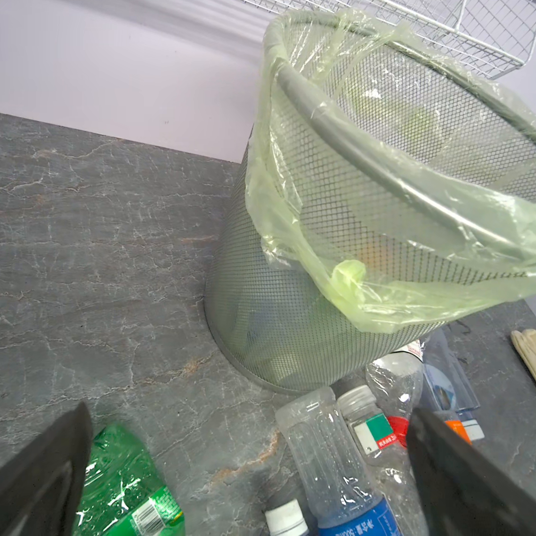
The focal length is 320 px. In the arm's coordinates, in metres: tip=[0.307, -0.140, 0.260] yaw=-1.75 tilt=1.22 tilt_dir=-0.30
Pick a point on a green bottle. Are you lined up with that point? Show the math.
Green bottle: at (125, 480)
Spot straight below the gripper: (145, 512)
Error right in the image: about -0.019 m
Error up in the image: about 0.018 m
Image right, in the arm's axes = (cos(yaw), sin(yaw)) = (cos(-1.75), sin(-1.75)) = (-0.178, -0.984)
Image up, in the arm's axes = (-sin(yaw), cos(yaw)) = (0.984, -0.178)
Move = error right * image right + error up * image up = -0.019 * (-0.178, -0.984) + 0.018 * (0.984, -0.178) = (0.021, 0.015) m
New position = tip + move = (0.307, -0.140) + (0.021, 0.015) = (0.328, -0.125) m
Distance to move = sqrt(0.021^2 + 0.015^2) = 0.026 m
Lined up (within 0.02 m)? 0.026 >= 0.02, so no
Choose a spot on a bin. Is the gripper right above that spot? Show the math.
Bin: at (271, 313)
Spot straight below the gripper: (145, 512)
Error right in the image: about 0.073 m
Error up in the image: about 0.120 m
Image right, in the arm's axes = (cos(yaw), sin(yaw)) = (cos(-1.75), sin(-1.75)) = (-0.178, -0.984)
Image up, in the arm's axes = (-sin(yaw), cos(yaw)) = (0.984, -0.178)
Move = error right * image right + error up * image up = 0.073 * (-0.178, -0.984) + 0.120 * (0.984, -0.178) = (0.105, -0.093) m
New position = tip + move = (0.307, -0.140) + (0.105, -0.093) = (0.412, -0.233) m
Distance to move = sqrt(0.105^2 + (-0.093)^2) = 0.140 m
Lined up (within 0.02 m)? 0.140 >= 0.02, so no
